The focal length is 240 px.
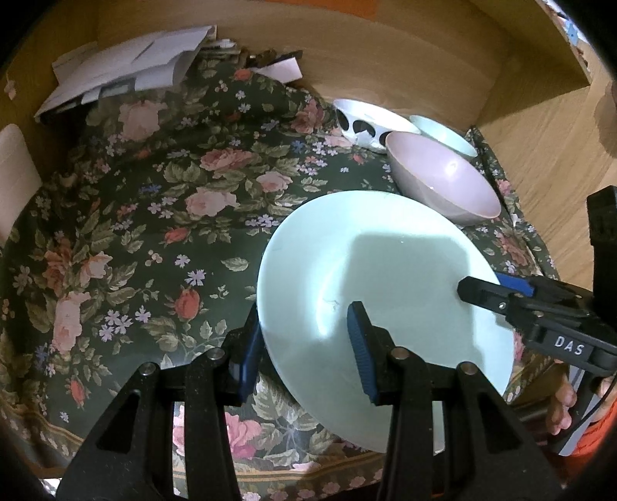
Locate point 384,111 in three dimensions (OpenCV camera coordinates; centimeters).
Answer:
(13.6, -24.4, 35.3)

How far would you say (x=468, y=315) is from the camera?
0.138 m

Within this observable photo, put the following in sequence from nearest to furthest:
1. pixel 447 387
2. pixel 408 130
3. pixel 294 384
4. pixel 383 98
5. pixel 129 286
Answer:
pixel 447 387, pixel 294 384, pixel 129 286, pixel 408 130, pixel 383 98

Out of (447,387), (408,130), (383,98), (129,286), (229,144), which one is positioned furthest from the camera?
(383,98)

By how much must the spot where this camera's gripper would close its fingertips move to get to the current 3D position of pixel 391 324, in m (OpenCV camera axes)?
(0.050, 0.011, 0.001)

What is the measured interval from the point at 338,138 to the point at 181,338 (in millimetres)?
311

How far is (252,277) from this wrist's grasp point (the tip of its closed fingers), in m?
0.050

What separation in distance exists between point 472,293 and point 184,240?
218mm

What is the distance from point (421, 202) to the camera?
0.206 meters

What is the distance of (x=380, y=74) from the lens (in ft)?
1.046

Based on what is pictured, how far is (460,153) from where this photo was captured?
0.297 metres

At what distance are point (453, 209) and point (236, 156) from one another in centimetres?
23.2

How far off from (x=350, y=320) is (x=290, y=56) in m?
0.325

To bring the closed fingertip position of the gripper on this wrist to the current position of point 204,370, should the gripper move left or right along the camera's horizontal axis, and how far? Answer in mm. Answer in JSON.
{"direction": "left", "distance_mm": 35}

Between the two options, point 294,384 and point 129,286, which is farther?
point 129,286

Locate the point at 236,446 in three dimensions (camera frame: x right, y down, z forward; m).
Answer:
(-0.042, 0.116, 0.098)

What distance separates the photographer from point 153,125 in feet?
0.644

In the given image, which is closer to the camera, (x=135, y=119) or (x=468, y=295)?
(x=468, y=295)

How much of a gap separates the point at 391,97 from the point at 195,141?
35.0 cm

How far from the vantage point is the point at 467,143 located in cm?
35.6

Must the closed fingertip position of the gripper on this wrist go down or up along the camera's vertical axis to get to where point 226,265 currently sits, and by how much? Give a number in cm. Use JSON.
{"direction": "up", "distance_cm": 2.2}

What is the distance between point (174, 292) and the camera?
0.466 feet

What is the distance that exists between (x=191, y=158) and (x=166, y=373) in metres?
0.234

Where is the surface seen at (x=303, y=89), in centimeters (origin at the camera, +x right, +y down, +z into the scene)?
(-0.7, -23.4, 29.3)

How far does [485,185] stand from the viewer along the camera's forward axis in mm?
236

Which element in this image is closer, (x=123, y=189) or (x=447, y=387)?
(x=447, y=387)

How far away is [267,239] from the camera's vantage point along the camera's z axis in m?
0.181
